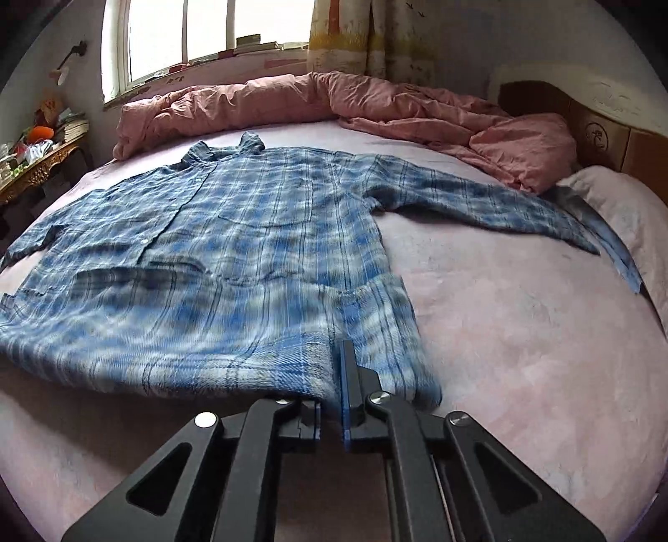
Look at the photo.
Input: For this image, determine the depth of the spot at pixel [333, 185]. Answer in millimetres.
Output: 366 millimetres from the camera.
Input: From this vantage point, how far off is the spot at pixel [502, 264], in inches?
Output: The depth is 9.7 inches.
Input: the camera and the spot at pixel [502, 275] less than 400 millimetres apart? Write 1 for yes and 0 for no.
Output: 1
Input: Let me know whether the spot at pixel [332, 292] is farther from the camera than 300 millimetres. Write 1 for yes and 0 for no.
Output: 0
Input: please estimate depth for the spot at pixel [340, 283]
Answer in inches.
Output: Roughly 8.2 inches.
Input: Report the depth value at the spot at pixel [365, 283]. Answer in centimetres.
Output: Estimated at 20.0 centimetres.
